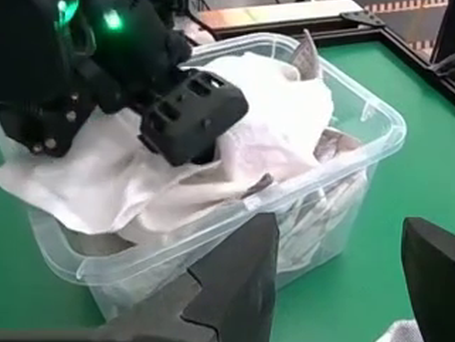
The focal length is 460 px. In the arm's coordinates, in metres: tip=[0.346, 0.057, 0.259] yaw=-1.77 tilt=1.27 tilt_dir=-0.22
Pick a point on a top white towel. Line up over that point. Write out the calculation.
Top white towel: pixel (265, 95)
Going straight down, the gripper lands: below the image
Error right in the image ≈ -0.027 m
Error up in the image ≈ 0.194 m
Image right, in the arm's axes = (cos(yaw), sin(yaw)) = (cos(-1.77), sin(-1.77)) = (-0.198, -0.980)
Image up, in the arm's axes = (-sin(yaw), cos(yaw)) = (0.980, -0.198)
Move = error right · image right + error up · image up = -0.027 · (-0.198, -0.980) + 0.194 · (0.980, -0.198) = (0.195, -0.012) m
New position = tip + move = (0.346, 0.057) + (0.195, -0.012) = (0.541, 0.045) m
Distance to move = √(0.195² + (-0.012)²) = 0.195 m
Lined up before the move (within 0.02 m)? 0.195 ≥ 0.02, so no
